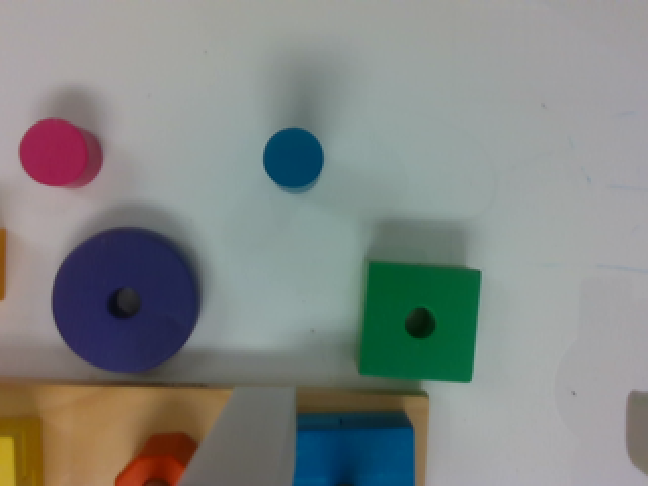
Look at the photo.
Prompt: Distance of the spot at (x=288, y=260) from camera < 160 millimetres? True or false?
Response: False.

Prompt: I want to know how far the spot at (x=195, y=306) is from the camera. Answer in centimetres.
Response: 33.8 centimetres.

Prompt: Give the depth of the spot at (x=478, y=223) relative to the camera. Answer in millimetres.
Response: 358 millimetres.

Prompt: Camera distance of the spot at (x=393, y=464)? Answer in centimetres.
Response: 31.1 centimetres.

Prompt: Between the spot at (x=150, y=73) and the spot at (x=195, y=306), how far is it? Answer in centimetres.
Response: 13.2 centimetres.

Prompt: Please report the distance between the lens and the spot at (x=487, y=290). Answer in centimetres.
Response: 36.0 centimetres.

